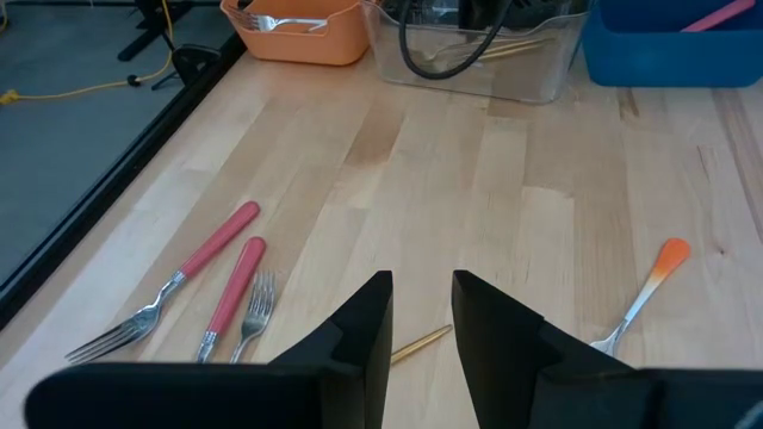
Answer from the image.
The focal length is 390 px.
### To push the pink handle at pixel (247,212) off the nearer of the photo's left and right edges, which side of it do I poke, left or right?
[a] right
[b] left
[a]

### Suppose a fan blew on the pink handle from the side that faces away from the centre of the picture. Which way would it get pushed, left or right?
[a] right
[b] left
[a]

